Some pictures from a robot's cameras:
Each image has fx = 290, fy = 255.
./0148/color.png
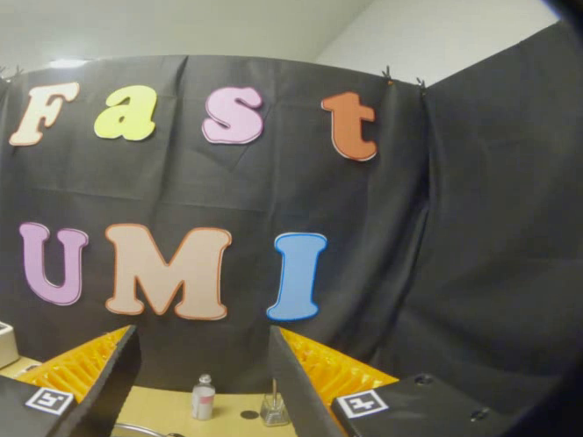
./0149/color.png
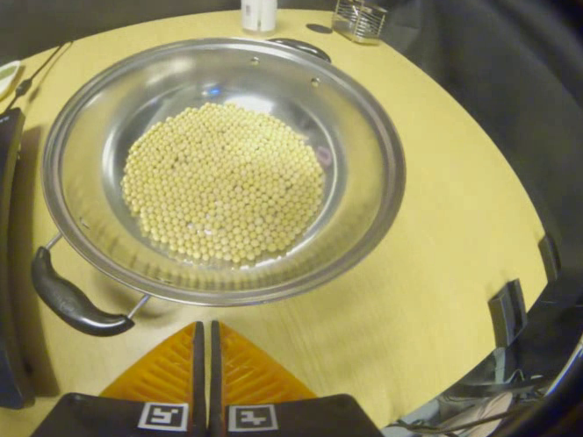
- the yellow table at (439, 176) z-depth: 31.4 cm
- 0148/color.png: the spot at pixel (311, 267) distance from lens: 86.2 cm
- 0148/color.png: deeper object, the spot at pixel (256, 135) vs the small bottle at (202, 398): the spot at pixel (256, 135)
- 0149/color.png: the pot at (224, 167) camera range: 24.8 cm
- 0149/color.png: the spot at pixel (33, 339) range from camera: 13.5 cm
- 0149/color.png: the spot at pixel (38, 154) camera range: 21.3 cm
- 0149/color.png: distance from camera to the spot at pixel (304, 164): 25.8 cm
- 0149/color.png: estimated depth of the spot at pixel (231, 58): 24.3 cm
